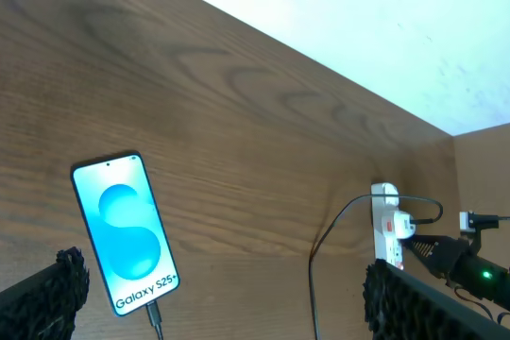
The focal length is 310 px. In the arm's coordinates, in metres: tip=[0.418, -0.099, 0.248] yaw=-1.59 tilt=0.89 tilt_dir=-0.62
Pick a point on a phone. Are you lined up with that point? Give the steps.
Phone: at (117, 204)
Going straight down, the gripper lands at: (74, 254)
Gap right in the image ≈ 0.034 m
Gap up in the image ≈ 0.052 m
Image right, in the arm's axes = (cos(yaw), sin(yaw)) = (cos(-1.59), sin(-1.59)) = (-0.019, -1.000)
Image up, in the arm's axes = (-sin(yaw), cos(yaw)) = (1.000, -0.019)
Move = gap right · image right + gap up · image up = 0.034 · (-0.019, -1.000) + 0.052 · (1.000, -0.019) = (0.051, -0.035) m
Goal = tip + move = (0.418, -0.099) + (0.051, -0.035) = (0.469, -0.134) m
Length of the move = √(0.051² + (-0.035)²) = 0.062 m
Lined up (within 0.02 m)? 0.062 ≥ 0.02, so no
